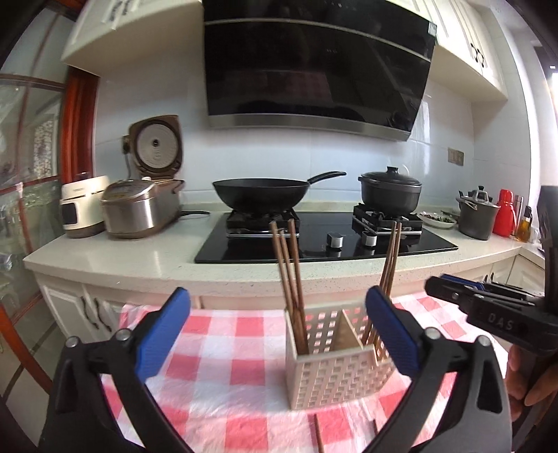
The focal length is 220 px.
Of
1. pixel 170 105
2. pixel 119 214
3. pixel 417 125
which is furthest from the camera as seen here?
pixel 417 125

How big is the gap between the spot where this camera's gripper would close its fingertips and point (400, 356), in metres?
0.083

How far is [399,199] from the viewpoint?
61.7 cm

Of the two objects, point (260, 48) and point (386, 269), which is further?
point (260, 48)

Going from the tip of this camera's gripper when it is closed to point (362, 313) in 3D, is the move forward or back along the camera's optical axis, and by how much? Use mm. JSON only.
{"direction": "forward", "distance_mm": 136}

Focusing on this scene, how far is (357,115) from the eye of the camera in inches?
30.20

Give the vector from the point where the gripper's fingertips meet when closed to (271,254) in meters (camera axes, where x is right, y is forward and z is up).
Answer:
(-0.016, 0.390, -0.026)

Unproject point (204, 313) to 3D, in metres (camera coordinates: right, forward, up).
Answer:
(-0.164, 0.436, -0.188)

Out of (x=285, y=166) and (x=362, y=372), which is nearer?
(x=362, y=372)

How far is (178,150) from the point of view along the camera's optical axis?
78.0 cm

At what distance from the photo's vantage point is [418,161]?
3.190ft

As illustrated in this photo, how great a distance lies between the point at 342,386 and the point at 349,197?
0.912 m

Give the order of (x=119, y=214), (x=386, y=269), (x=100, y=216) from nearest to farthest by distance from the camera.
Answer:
(x=386, y=269) < (x=119, y=214) < (x=100, y=216)

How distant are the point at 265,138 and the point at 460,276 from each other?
0.937 meters

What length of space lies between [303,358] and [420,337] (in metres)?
0.142

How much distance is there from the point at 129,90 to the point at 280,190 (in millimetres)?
1002

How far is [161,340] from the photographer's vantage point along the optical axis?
0.076m

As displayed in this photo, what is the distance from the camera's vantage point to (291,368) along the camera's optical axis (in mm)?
216

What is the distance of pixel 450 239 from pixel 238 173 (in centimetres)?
92.7

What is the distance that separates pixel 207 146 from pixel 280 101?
0.382 meters

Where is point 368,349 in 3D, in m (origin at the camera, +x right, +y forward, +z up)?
(0.091, 0.181, -0.122)

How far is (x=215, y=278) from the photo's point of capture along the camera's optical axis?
0.412m

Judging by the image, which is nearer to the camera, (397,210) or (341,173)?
(397,210)

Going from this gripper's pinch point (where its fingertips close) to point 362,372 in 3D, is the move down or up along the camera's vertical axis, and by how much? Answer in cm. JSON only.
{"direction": "down", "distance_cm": 13.6}

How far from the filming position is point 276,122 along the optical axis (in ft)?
2.591

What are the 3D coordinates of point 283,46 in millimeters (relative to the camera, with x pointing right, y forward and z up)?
(19, 551, 636)

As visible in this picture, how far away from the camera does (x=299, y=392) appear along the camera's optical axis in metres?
0.203
